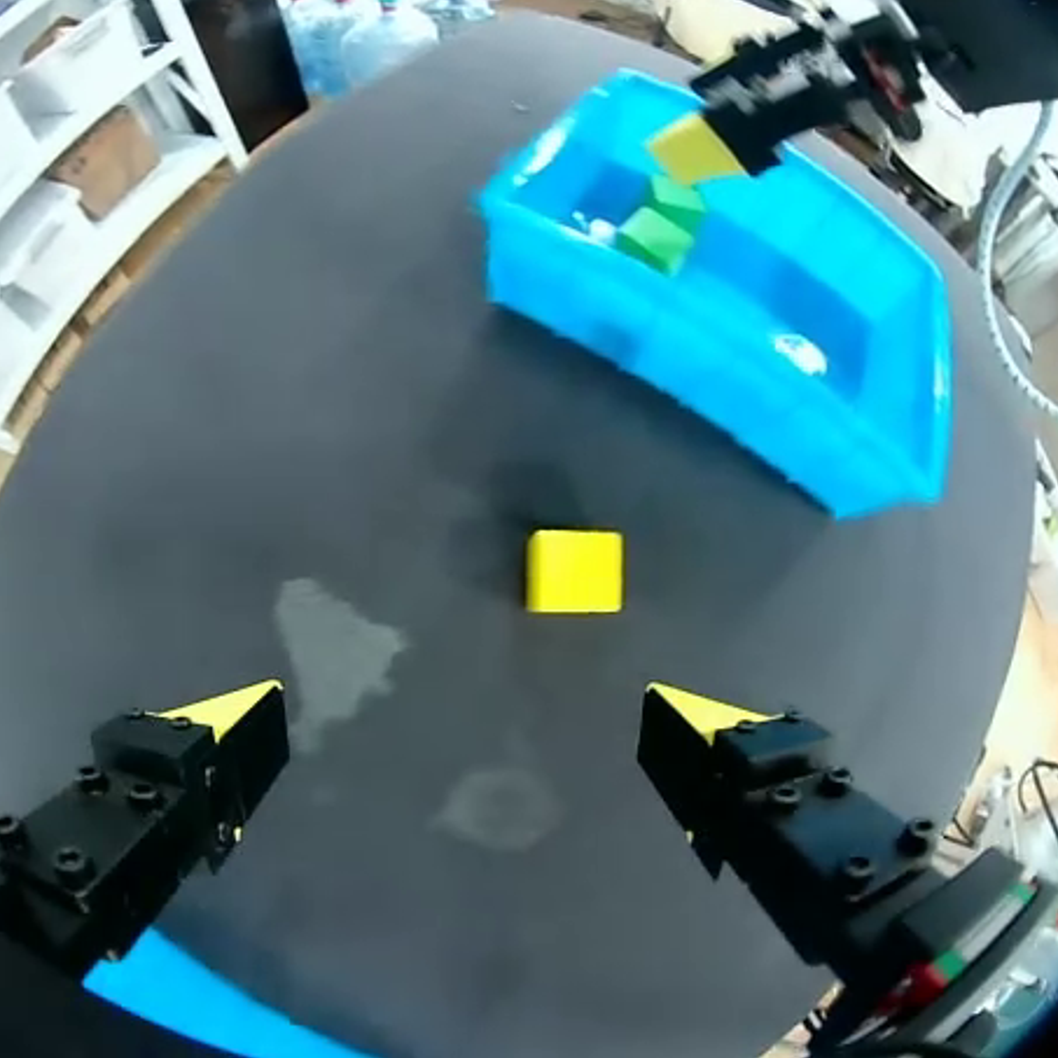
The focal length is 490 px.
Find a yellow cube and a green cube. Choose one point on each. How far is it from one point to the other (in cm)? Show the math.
Yellow cube: pixel (575, 566), depth ≈ 17.5 cm
Green cube: pixel (659, 244), depth ≈ 19.9 cm
Offset in the image plane ≈ 15.9 cm
Depth offset = 19.9 - 17.5 = 2.4 cm
Straight-line distance = sqrt(offset in the image plane^2 + depth offset^2) = sqrt(15.9^2 + 2.4^2) = 16.1 cm
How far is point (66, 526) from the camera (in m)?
0.213
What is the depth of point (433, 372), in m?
0.225
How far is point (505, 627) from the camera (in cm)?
20.1
